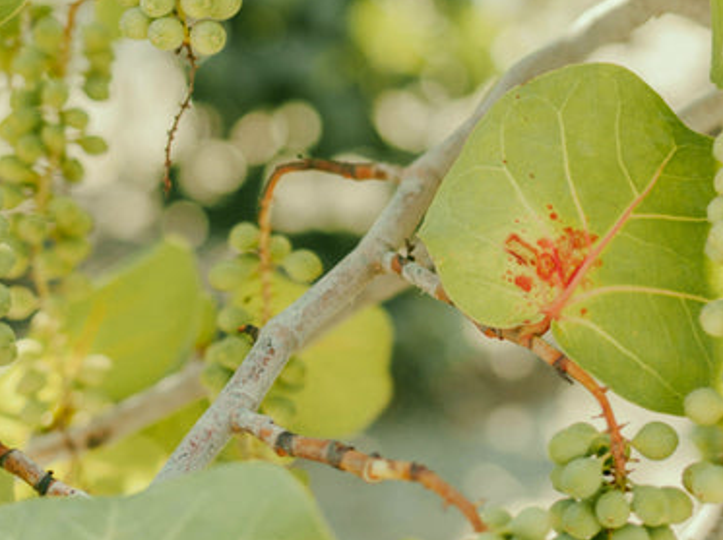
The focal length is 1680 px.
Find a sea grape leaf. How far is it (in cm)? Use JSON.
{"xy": [584, 227], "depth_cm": 59.7}
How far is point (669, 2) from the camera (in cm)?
76.3
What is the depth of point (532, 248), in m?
0.597
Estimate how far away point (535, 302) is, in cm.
60.1
